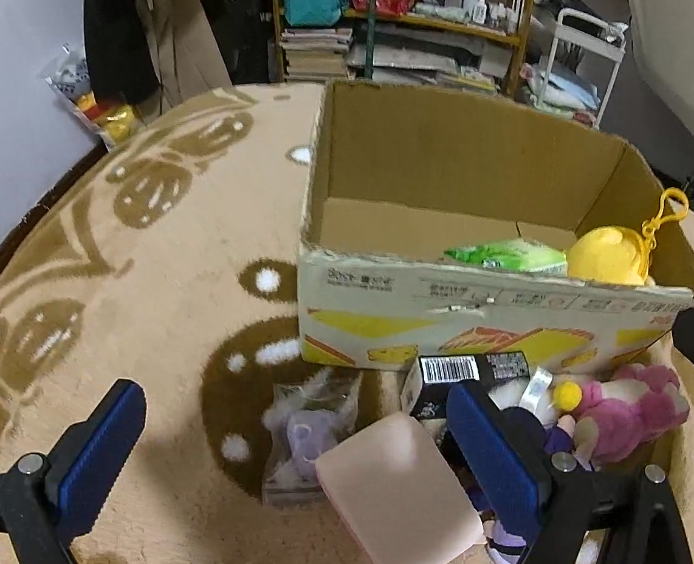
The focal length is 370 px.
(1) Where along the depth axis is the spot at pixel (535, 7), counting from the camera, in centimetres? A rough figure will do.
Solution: Around 67 cm.
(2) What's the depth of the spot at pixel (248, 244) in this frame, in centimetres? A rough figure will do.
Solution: Around 28 cm.
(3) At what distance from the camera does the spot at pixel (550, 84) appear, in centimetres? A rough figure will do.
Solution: Around 76 cm.
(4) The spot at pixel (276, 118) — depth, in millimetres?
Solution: Around 402 mm.
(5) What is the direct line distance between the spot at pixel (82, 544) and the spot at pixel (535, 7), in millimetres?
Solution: Around 1192 mm.
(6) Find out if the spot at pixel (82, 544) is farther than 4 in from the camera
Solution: Yep.
